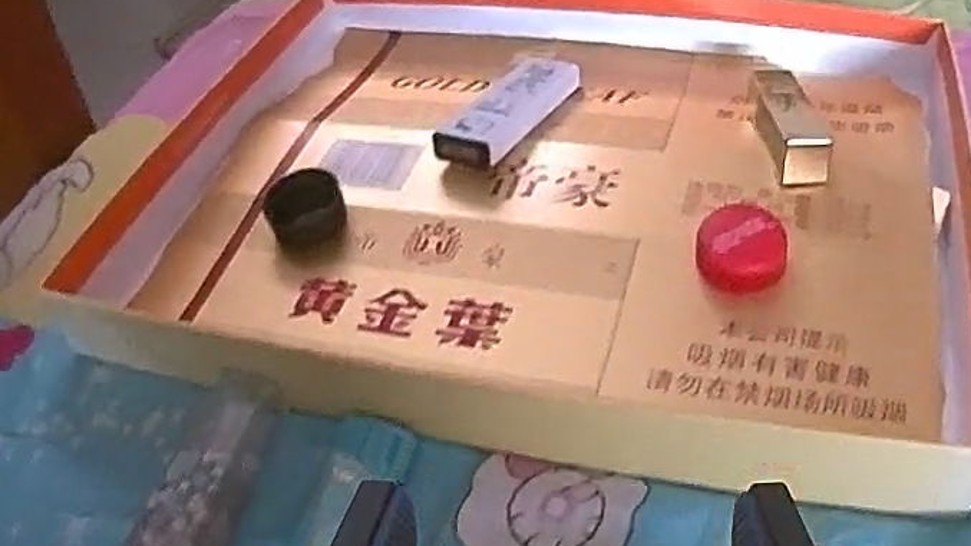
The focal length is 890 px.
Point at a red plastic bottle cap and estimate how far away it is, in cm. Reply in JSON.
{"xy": [736, 247], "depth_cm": 27.6}
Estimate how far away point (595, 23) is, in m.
0.393
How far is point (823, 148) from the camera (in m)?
0.305
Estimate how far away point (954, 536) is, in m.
0.212
